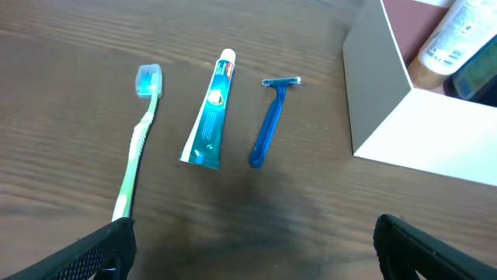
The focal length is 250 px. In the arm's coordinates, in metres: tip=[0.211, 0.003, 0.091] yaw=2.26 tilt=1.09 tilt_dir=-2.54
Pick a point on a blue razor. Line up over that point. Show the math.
Blue razor: pixel (280, 84)
Spot straight below the gripper: (224, 272)
Error right in the picture ≈ 0.051 m
Error up in the picture ≈ 0.192 m
Picture right, in the arm's axes = (cos(yaw), sin(yaw)) = (cos(2.26), sin(2.26)) = (-0.636, 0.772)
Picture up, in the arm's axes = (-sin(yaw), cos(yaw)) = (-0.772, -0.636)
Move = error right · picture right + error up · picture up = 0.051 · (-0.636, 0.772) + 0.192 · (-0.772, -0.636) = (-0.181, -0.083) m
Target = tip + move = (0.211, 0.003) + (-0.181, -0.083) = (0.030, -0.080) m
Distance to move = √((-0.181)² + (-0.083)²) = 0.199 m
Lined up already (within 0.02 m)? 0.199 ≥ 0.02, so no
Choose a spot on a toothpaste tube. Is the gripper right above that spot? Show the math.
Toothpaste tube: pixel (200, 152)
Spot straight below the gripper: (224, 272)
Error right in the picture ≈ -0.027 m
Error up in the picture ≈ 0.091 m
Picture right, in the arm's axes = (cos(yaw), sin(yaw)) = (cos(2.26), sin(2.26)) = (-0.636, 0.772)
Picture up, in the arm's axes = (-sin(yaw), cos(yaw)) = (-0.772, -0.636)
Move = error right · picture right + error up · picture up = -0.027 · (-0.636, 0.772) + 0.091 · (-0.772, -0.636) = (-0.053, -0.079) m
Target = tip + move = (0.211, 0.003) + (-0.053, -0.079) = (0.158, -0.076) m
Distance to move = √((-0.053)² + (-0.079)²) = 0.095 m
Lined up (within 0.02 m)? 0.095 ≥ 0.02, so no
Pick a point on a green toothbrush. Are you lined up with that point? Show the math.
Green toothbrush: pixel (147, 82)
Spot straight below the gripper: (224, 272)
Error right in the picture ≈ -0.089 m
Error up in the picture ≈ 0.165 m
Picture right, in the arm's axes = (cos(yaw), sin(yaw)) = (cos(2.26), sin(2.26)) = (-0.636, 0.772)
Picture up, in the arm's axes = (-sin(yaw), cos(yaw)) = (-0.772, -0.636)
Move = error right · picture right + error up · picture up = -0.089 · (-0.636, 0.772) + 0.165 · (-0.772, -0.636) = (-0.071, -0.174) m
Target = tip + move = (0.211, 0.003) + (-0.071, -0.174) = (0.140, -0.171) m
Distance to move = √((-0.071)² + (-0.174)²) = 0.188 m
Lined up (within 0.02 m)? 0.188 ≥ 0.02, so no
